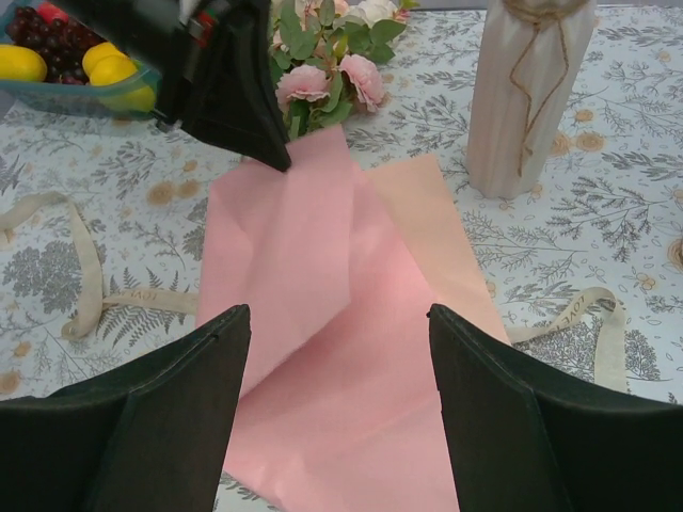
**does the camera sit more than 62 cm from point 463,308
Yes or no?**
No.

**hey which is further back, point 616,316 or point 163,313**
Point 163,313.

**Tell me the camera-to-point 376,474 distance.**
Approx. 37.2 cm.

